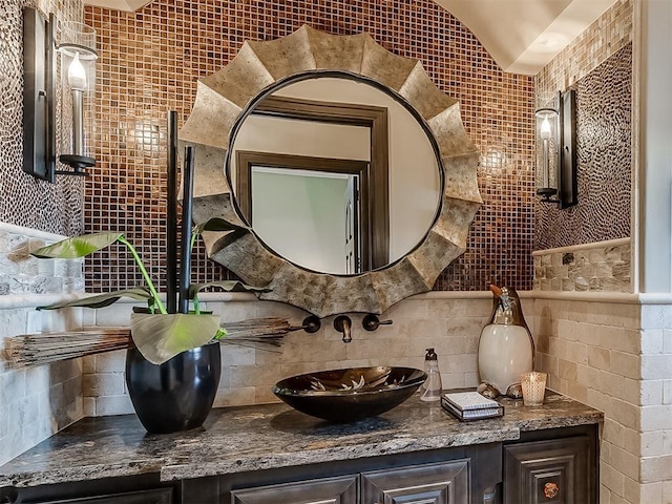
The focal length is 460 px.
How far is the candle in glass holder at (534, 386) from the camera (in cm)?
168.6
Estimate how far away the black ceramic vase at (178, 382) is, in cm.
135.9
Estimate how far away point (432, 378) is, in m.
1.79
